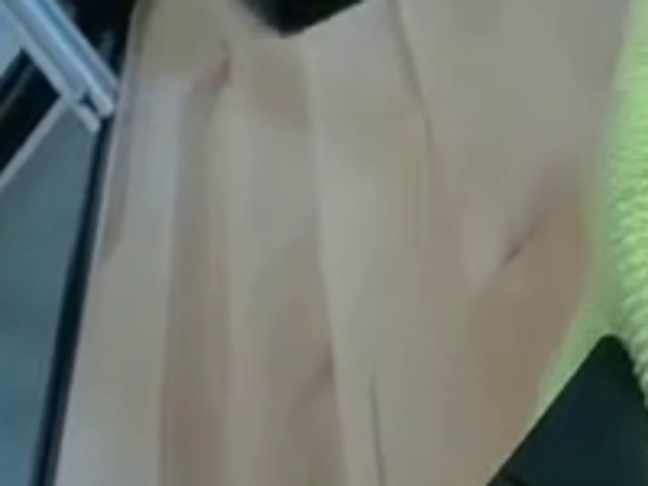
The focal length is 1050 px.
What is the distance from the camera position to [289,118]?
1.001 ft

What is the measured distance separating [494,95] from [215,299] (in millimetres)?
105

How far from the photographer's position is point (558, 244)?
18.2 centimetres

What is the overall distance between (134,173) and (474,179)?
20.6 cm

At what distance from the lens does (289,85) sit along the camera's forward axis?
31.5cm

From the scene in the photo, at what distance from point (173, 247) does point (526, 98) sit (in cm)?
15.1

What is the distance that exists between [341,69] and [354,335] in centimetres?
9.1

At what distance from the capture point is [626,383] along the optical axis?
87 millimetres

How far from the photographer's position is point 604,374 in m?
0.093

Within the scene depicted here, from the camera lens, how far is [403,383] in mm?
205

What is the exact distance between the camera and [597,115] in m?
0.188

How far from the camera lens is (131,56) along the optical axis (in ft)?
1.555

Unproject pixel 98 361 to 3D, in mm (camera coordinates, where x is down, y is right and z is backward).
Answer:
(35, -64, -344)

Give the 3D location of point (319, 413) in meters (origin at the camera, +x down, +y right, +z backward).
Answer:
(0.035, 0.000, -0.227)

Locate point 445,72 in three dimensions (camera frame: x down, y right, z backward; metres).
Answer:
(-0.039, 0.028, -0.244)

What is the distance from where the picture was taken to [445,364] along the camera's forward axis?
0.646ft
